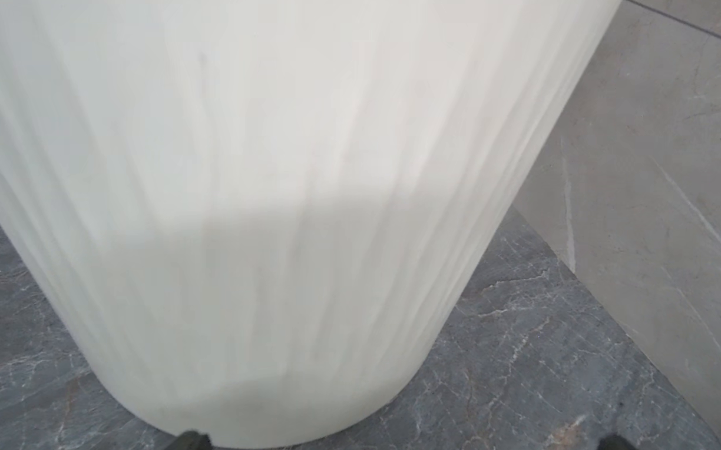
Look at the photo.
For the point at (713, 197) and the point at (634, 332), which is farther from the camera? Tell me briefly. Probably the point at (634, 332).
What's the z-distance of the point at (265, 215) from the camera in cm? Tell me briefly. The point at (265, 215) sits about 9.6 cm away.
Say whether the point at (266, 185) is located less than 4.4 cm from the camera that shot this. no
